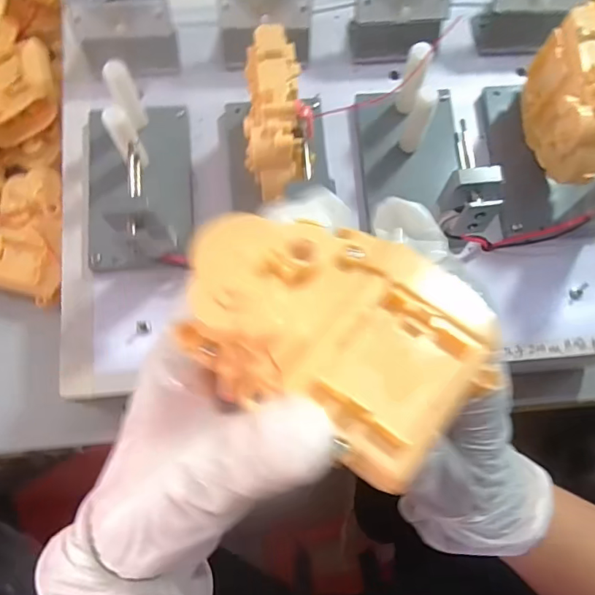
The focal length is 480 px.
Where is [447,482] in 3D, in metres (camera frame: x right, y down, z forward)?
(0.062, 0.077, 0.190)

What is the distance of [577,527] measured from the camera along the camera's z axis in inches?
9.09

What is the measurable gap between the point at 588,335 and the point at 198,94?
0.33 metres

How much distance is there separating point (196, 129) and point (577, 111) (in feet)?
0.81

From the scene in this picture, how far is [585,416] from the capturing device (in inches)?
33.81

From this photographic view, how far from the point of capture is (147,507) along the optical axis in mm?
149

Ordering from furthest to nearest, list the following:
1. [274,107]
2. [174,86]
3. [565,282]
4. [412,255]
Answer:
[174,86] → [565,282] → [274,107] → [412,255]

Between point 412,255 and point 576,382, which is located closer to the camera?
point 412,255

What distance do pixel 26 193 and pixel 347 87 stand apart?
0.835 ft

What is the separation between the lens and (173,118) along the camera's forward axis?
362 mm

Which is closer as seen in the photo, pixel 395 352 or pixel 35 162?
pixel 395 352

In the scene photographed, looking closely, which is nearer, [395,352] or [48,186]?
[395,352]

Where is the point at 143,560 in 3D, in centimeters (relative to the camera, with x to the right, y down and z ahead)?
(-5.0, 8.6, 15.0)

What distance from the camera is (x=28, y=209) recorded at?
0.38 metres

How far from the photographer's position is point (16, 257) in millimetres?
380

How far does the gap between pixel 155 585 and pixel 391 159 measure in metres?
0.30

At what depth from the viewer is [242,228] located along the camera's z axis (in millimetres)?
161

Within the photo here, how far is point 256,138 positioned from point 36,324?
240mm

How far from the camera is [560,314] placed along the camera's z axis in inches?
12.97

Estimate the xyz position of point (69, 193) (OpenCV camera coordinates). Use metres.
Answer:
(-0.158, -0.070, 0.349)

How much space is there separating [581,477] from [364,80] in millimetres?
854

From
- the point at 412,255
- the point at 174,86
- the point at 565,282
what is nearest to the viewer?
the point at 412,255

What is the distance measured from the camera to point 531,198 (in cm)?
34.5
